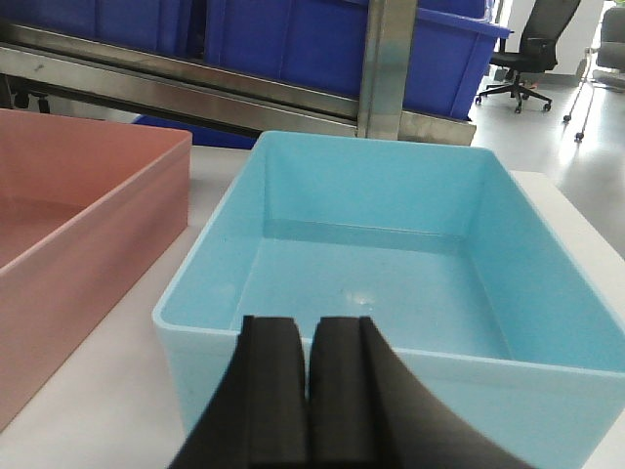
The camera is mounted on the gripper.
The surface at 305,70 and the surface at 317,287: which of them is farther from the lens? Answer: The surface at 305,70.
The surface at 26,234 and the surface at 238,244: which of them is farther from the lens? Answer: The surface at 26,234.
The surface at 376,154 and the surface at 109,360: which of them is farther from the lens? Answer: The surface at 376,154.
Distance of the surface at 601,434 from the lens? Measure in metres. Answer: Approximately 0.238 meters.
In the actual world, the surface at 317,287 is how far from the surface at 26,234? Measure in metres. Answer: Approximately 0.296 meters.
